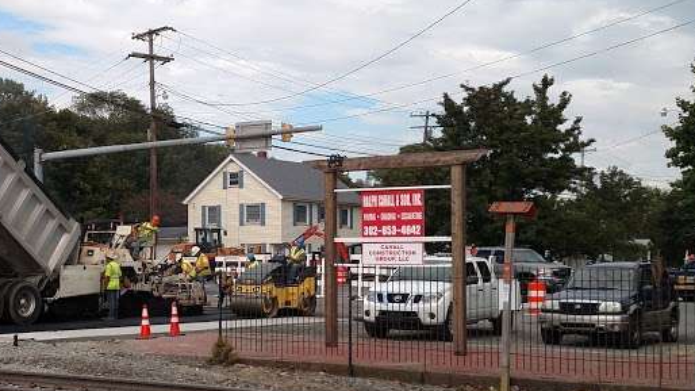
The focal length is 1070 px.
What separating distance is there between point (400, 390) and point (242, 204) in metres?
51.3

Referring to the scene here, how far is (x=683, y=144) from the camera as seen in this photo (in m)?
42.8

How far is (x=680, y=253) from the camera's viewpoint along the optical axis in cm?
6616

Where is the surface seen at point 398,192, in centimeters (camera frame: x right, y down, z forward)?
(79, -4, 1734)

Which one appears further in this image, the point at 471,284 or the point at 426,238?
the point at 471,284

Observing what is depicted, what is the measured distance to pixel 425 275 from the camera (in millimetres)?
19901

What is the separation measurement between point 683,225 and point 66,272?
4603 centimetres

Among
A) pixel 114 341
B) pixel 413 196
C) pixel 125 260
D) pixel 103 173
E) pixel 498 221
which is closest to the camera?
pixel 413 196

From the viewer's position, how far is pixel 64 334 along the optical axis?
21.9 m

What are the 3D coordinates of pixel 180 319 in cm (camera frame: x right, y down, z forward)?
(-426, 318, 2709)

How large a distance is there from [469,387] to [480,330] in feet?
24.7

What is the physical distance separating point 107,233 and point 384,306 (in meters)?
10.9

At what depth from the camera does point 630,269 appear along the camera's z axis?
19871 mm

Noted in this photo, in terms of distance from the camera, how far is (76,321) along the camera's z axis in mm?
25916

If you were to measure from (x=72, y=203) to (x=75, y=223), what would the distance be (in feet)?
127

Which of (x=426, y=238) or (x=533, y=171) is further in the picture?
(x=533, y=171)

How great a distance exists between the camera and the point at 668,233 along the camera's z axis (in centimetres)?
6986

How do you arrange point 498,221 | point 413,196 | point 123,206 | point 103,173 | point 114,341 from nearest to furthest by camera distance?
point 413,196 → point 114,341 → point 498,221 → point 103,173 → point 123,206

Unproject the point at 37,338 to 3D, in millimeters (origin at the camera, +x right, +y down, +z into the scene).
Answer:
(-6173, 2858, 20805)

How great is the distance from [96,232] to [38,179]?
4.53m

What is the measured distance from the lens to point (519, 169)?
4748 centimetres

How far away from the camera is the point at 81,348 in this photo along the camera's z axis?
1922 cm

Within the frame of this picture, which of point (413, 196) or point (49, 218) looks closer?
point (413, 196)
